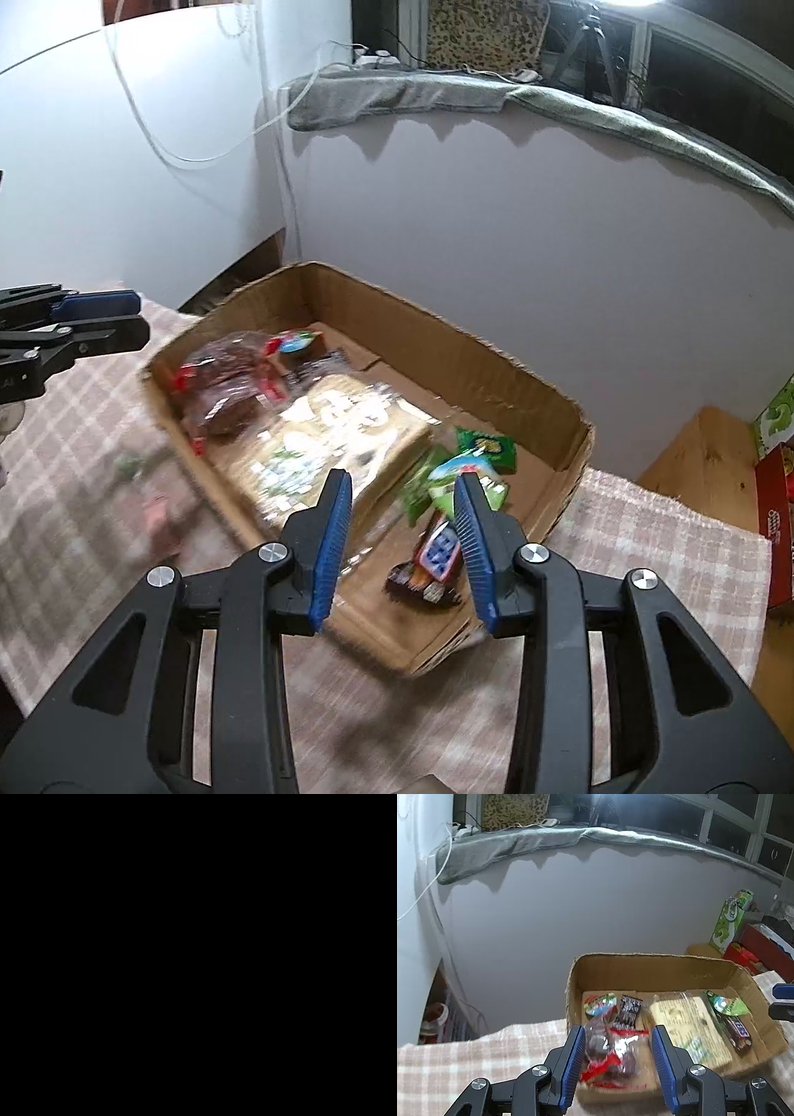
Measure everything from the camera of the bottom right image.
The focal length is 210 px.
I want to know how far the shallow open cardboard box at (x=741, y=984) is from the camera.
around 26.7 centimeters
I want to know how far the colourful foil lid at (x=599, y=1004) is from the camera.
around 24.8 centimeters
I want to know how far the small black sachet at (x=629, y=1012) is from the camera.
around 25.1 centimeters
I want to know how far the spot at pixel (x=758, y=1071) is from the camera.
around 18.8 centimeters
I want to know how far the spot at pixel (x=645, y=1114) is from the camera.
around 16.3 centimeters
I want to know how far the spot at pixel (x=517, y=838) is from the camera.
around 44.8 centimeters
